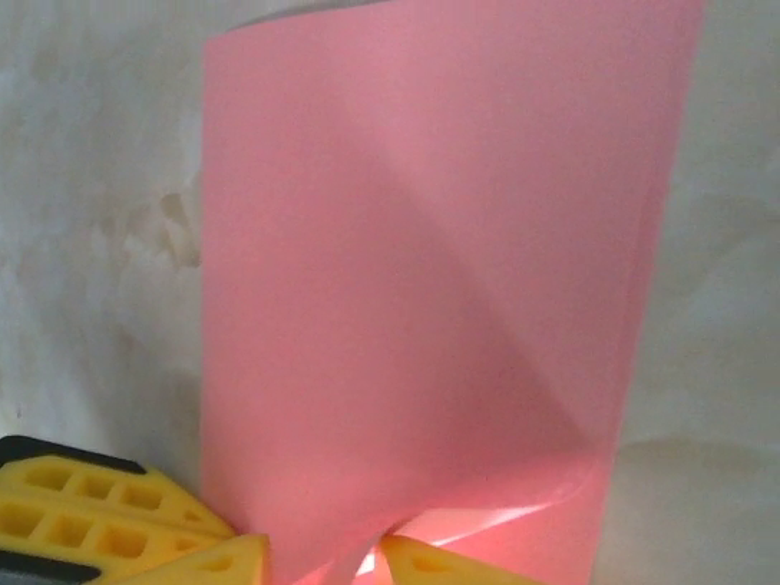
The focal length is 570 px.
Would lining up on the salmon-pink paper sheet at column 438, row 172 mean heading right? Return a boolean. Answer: True
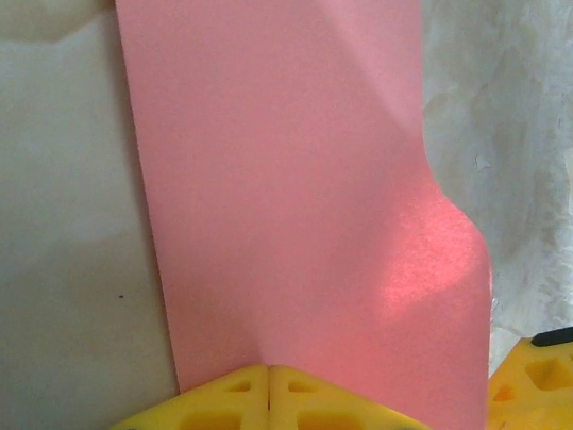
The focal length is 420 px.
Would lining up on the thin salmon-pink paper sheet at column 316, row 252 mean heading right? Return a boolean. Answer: True
